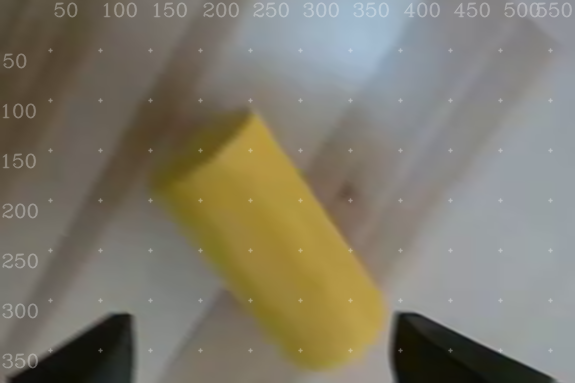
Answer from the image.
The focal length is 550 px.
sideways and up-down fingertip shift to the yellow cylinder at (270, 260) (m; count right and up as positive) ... +0.00, +0.01
